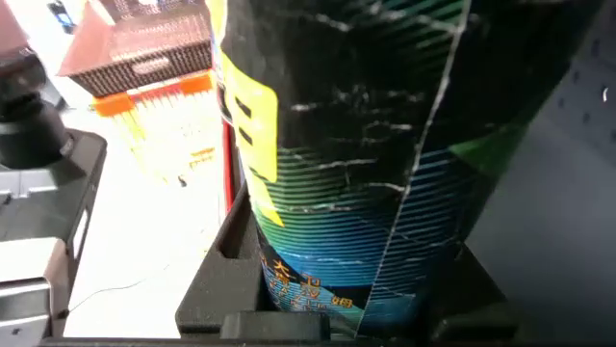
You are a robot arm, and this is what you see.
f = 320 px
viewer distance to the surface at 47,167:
40.6 cm
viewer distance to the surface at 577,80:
25.5 cm
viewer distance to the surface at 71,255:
36.0 cm
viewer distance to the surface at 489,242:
22.2 cm
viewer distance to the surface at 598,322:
18.0 cm
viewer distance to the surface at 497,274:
20.5 cm
